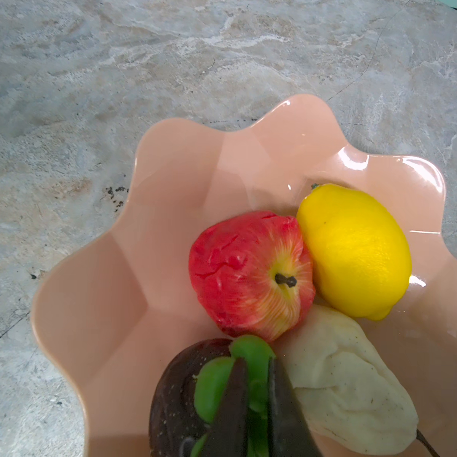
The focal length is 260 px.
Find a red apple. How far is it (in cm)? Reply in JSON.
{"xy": [245, 272], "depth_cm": 12.1}
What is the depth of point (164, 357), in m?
0.150
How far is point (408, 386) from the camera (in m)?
0.170
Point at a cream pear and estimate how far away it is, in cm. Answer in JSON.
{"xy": [344, 380], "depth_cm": 12.4}
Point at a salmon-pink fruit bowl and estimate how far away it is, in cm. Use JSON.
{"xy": [125, 285], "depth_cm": 14.1}
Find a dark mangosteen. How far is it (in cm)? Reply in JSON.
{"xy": [175, 391], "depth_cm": 10.3}
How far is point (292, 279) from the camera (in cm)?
13.2
